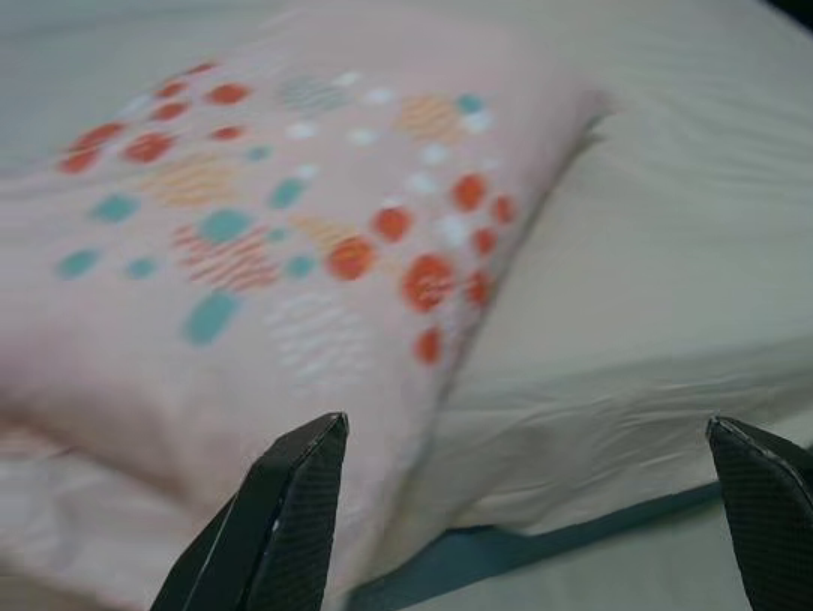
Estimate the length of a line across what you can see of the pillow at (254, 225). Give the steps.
Actual span ≈ 32.7 cm
Endpoints: (83, 134), (466, 337)
Span in the image = √((466 − 83)² + (337 − 134)²) = 433 px
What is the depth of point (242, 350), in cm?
36.4
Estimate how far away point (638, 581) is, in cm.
80.7
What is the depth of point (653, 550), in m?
0.830
